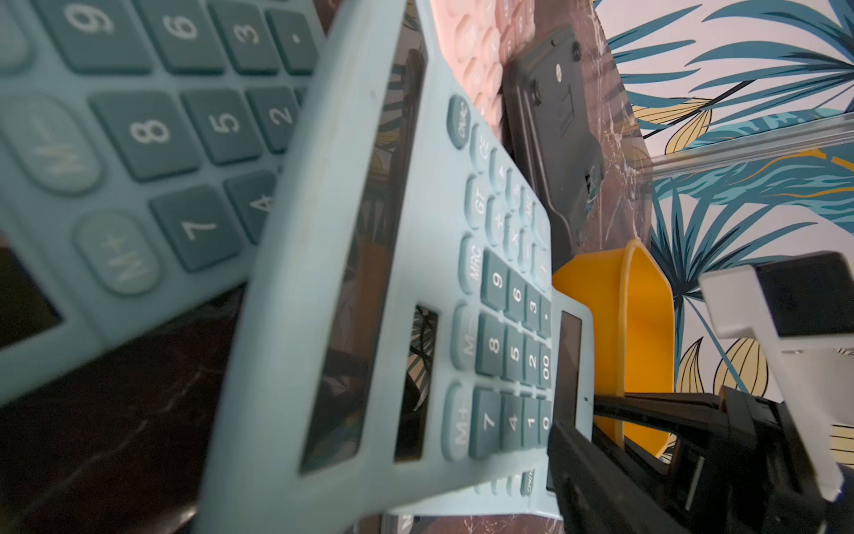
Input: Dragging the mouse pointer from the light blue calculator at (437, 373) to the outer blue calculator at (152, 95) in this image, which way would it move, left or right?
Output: left
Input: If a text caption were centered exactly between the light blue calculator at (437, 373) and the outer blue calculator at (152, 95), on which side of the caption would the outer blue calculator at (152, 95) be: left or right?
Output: left
